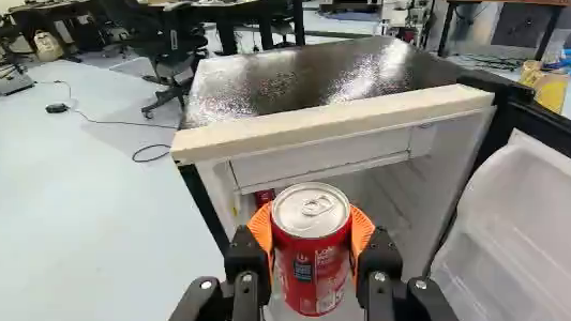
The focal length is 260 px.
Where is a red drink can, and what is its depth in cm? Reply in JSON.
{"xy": [310, 212], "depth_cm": 16.3}
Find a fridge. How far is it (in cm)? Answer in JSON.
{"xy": [502, 201], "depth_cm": 37.1}
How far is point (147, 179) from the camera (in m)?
1.541
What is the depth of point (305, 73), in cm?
46.1
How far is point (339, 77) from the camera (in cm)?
43.5
